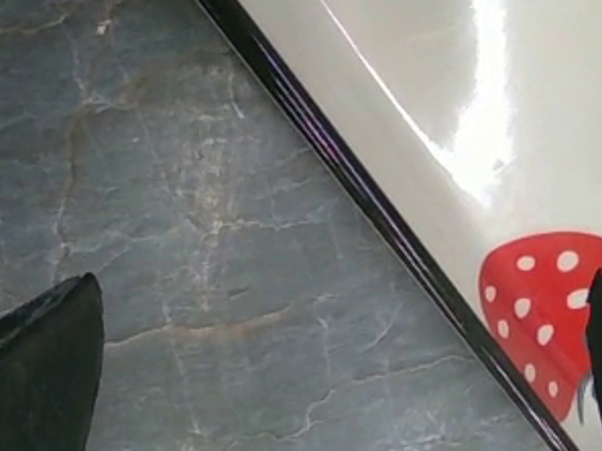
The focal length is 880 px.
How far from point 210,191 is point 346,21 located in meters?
0.052

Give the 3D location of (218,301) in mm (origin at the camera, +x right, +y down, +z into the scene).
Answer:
(-20, 19, 226)

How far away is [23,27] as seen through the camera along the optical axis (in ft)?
0.589

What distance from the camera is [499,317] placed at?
0.254 metres

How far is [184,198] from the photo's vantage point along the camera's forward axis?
0.689ft

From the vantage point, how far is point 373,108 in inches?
8.58

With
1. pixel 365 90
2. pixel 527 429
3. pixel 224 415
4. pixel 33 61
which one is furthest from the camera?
pixel 527 429

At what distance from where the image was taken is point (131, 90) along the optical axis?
0.194 metres

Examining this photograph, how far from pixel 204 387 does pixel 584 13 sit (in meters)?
0.142

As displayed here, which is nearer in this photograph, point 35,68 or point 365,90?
point 35,68

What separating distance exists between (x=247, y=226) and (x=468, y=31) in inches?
2.92

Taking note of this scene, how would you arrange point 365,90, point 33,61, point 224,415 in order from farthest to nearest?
point 224,415 > point 365,90 > point 33,61

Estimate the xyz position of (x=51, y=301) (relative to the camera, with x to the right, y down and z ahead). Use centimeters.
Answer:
(-3.6, 1.1, 13.1)

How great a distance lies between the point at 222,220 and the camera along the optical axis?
21.7cm

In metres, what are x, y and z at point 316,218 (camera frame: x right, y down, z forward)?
(0.004, -0.002, 0.227)

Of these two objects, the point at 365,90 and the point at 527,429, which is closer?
the point at 365,90

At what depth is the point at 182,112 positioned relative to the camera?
0.201 meters

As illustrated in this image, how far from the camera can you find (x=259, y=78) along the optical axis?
0.190 meters

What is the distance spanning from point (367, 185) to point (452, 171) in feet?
0.115

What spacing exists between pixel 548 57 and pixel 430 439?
12.5 centimetres

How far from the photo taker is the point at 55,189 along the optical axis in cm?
19.7

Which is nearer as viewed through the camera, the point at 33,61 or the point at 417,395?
the point at 33,61

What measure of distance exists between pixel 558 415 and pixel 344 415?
7.1cm
